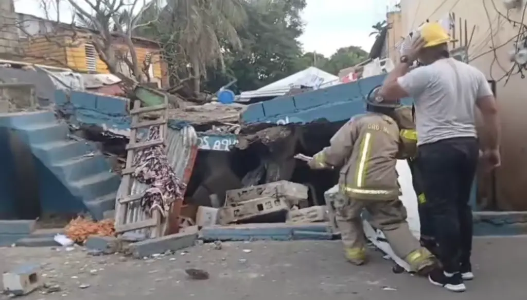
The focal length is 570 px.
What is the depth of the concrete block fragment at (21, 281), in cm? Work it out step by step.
Opposite edges: (2, 280), (41, 280)
Real size ≈ 29.4 cm
Apparent size = 41 - 2 = 39 px
Distance from the camera = focal length × real size / apparent size = 570 × 29.4 / 39 = 429.7 cm
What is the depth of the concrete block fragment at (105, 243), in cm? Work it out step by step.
Opposite edges: (83, 243), (121, 245)
Real size ≈ 36.5 cm
Apparent size = √((121 - 83)² + (245 - 243)²) = 38 px
Distance from the camera = focal length × real size / apparent size = 570 × 36.5 / 38 = 547.5 cm
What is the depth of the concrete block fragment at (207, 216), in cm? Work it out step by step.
Opposite edges: (196, 215), (217, 215)
Real size ≈ 25.1 cm
Apparent size = 217 - 196 = 21 px
Distance from the camera = focal length × real size / apparent size = 570 × 25.1 / 21 = 681.3 cm
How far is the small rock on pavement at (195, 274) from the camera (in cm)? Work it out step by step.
Opposite edges: (186, 273), (208, 273)
Real size ≈ 17.6 cm
Apparent size = 208 - 186 = 22 px
Distance from the camera = focal length × real size / apparent size = 570 × 17.6 / 22 = 456.0 cm
